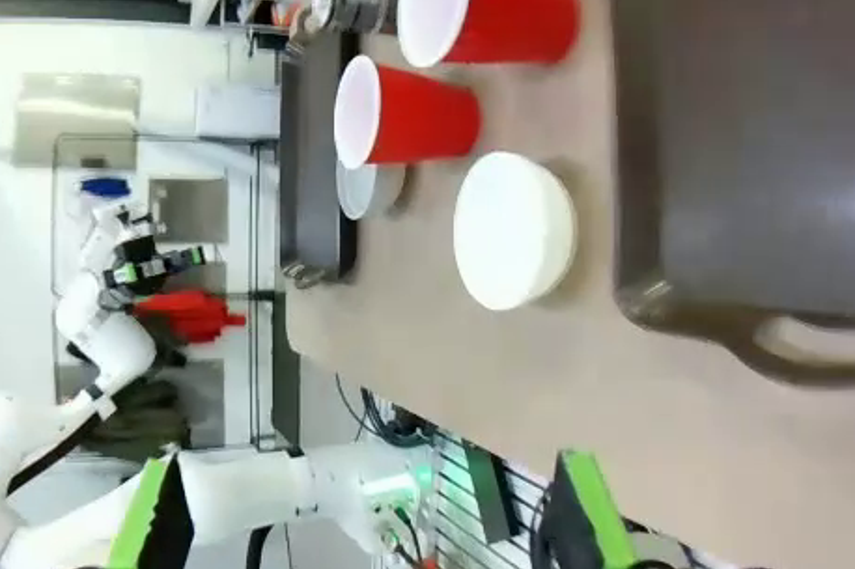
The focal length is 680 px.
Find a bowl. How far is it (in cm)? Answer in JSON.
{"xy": [514, 234], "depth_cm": 45.1}
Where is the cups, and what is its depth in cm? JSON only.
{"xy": [490, 6], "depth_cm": 40.1}
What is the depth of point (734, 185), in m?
0.324
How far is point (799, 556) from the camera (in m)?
0.278
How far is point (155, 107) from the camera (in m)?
3.942
